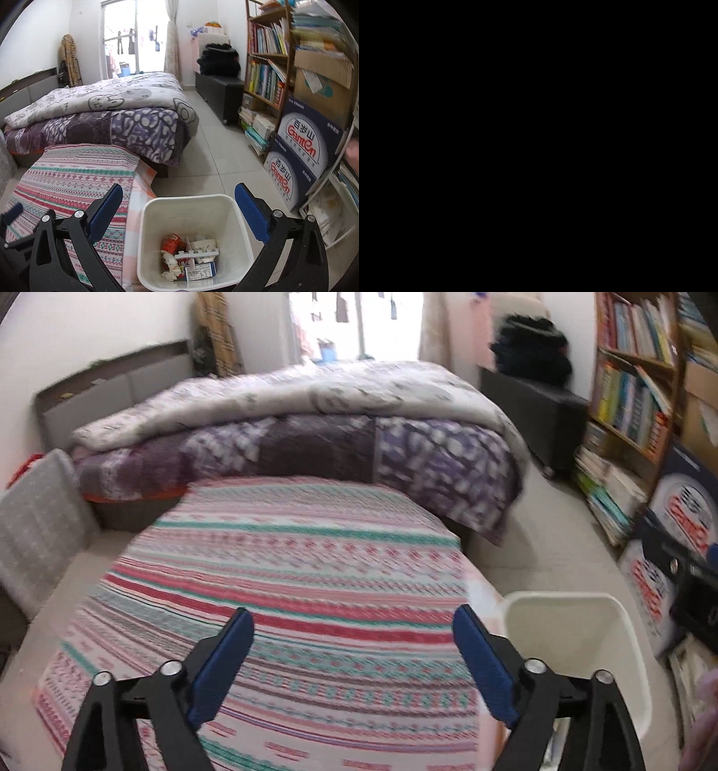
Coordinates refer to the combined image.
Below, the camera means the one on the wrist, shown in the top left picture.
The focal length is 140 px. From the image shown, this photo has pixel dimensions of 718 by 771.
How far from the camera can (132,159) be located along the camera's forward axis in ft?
1.544

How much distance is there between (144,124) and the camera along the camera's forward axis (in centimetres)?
51.4

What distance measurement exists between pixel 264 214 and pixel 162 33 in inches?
107.97

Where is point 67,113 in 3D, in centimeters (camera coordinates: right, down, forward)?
(-61.9, -18.0, 56.1)

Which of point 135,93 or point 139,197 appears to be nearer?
point 139,197

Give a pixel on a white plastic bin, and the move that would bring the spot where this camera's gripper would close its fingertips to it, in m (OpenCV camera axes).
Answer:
(240, 226), offset (0.132, 0.139, 0.116)

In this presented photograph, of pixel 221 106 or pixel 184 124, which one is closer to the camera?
pixel 184 124

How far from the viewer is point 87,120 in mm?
514

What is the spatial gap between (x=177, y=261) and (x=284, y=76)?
940 mm

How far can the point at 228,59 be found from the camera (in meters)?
1.368

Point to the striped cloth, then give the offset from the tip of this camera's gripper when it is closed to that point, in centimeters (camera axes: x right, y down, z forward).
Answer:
[74, 178], offset (-33.6, 6.2, 21.0)

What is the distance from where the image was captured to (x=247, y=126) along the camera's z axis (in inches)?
38.27

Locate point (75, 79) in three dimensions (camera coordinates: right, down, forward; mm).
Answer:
(-1981, -1278, 1840)

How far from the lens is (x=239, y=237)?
238 millimetres

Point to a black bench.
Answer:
[220,92]

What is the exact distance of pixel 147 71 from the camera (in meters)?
2.271

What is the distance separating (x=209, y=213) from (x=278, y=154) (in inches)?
21.35

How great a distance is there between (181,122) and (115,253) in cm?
52.2

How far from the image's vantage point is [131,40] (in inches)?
72.60

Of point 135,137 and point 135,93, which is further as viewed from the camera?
point 135,93
